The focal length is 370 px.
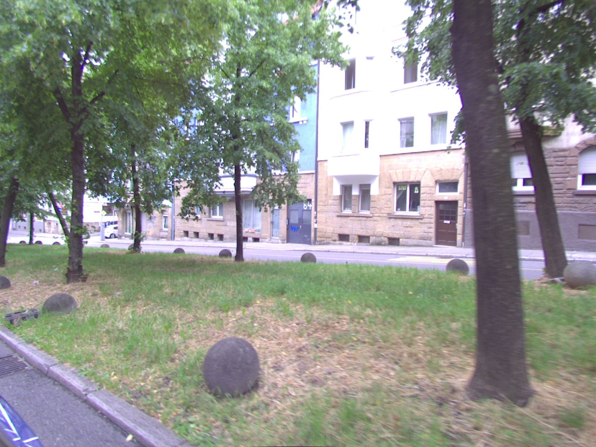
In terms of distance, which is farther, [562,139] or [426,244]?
[426,244]

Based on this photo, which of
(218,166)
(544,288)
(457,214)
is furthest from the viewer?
(457,214)

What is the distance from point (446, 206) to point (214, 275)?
1493 cm

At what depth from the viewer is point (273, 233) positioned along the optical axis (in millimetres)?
25146

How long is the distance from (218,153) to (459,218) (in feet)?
39.4

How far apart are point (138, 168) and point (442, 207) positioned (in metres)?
14.3

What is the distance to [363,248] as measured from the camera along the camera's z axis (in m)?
18.7

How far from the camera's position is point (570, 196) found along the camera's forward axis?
47.4ft

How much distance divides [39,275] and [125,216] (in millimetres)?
31857

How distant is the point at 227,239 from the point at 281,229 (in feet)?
18.6

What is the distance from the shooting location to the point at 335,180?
21501 millimetres

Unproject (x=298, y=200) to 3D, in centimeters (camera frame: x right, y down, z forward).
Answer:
(2, -62, 1016)

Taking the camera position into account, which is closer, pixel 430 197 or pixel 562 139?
pixel 562 139

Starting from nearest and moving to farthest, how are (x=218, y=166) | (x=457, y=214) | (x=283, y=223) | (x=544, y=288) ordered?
1. (x=544, y=288)
2. (x=218, y=166)
3. (x=457, y=214)
4. (x=283, y=223)

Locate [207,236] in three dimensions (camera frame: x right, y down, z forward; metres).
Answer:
(-7.23, 1.01, 29.67)

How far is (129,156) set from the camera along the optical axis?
57.9 feet

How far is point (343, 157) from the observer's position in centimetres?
1992

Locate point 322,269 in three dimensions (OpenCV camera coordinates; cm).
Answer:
(57, 106, 886)

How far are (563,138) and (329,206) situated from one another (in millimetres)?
11412

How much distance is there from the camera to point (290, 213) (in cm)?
2425

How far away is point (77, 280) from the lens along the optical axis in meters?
8.03

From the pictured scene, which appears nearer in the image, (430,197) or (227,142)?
(227,142)

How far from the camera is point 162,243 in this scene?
3132 cm
